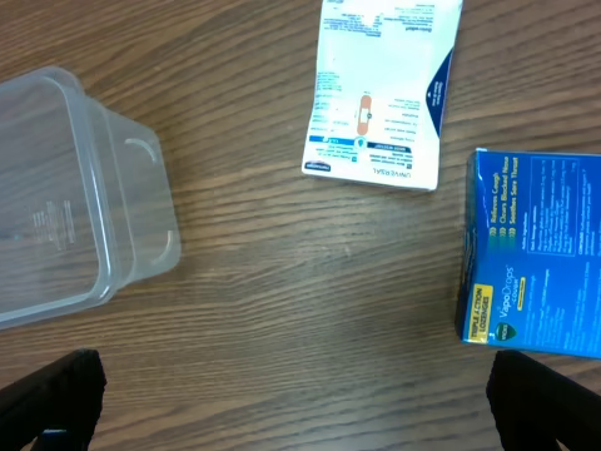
Does the surface at (90,317) lie beyond 50 cm of the camera? Return a boolean. -> false
Which has the larger distance to the camera, the surface at (149,327) or the surface at (513,415)? -> the surface at (149,327)
Of the two, the surface at (381,21) and the surface at (124,60), which is closest to the camera? -> the surface at (381,21)
How far off is the surface at (309,425) from whoever took this picture? A rough figure will do. -> 29 cm
I'd like the distance from the camera to the surface at (200,385). A rough figure will do. -> 31 cm
How far off is the surface at (149,327) from the surface at (90,317)? A rough figure will do. -> 5 cm
